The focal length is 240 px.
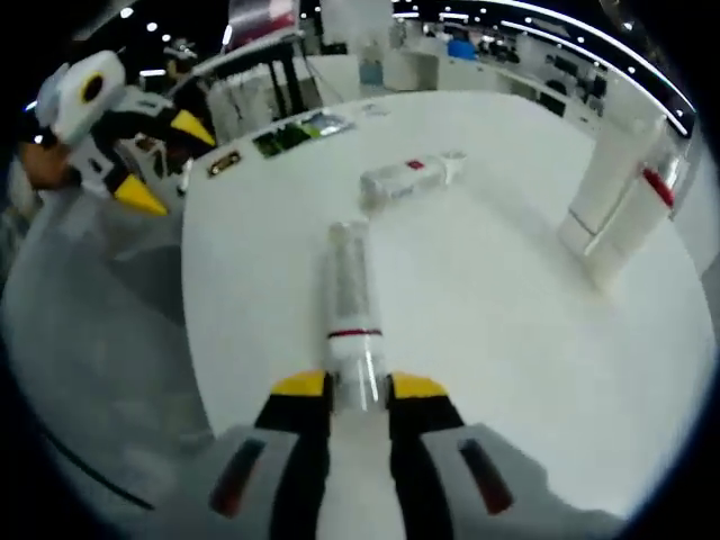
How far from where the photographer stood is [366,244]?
0.495 ft

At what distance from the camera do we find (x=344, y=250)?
144 millimetres

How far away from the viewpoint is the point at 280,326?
5.92 inches

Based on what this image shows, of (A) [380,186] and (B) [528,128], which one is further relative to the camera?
(B) [528,128]

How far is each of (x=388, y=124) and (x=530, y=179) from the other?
231 mm

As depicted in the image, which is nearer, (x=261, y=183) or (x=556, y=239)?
(x=556, y=239)

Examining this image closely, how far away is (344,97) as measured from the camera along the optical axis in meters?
1.574

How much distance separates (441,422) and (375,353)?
5.2 centimetres

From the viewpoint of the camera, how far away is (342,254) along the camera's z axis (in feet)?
0.467

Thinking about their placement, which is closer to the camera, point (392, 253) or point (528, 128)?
point (392, 253)

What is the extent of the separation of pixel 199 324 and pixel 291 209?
0.443ft

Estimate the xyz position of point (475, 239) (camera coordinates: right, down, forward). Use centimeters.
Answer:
(9.7, -2.5, 18.2)

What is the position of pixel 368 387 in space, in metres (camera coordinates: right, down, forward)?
(0.004, 0.055, 0.100)

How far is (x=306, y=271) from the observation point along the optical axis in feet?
0.573

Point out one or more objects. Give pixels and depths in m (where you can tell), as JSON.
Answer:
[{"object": "red label", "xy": [415, 165], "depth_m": 0.198}, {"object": "red-collared bottle", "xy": [641, 214]}, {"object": "white tube", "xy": [600, 191]}, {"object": "long clear bottle", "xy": [349, 281]}, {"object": "white table", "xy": [495, 338], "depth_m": 0.135}]

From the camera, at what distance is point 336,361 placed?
108mm

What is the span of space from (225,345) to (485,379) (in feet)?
0.581

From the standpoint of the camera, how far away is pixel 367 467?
0.098m
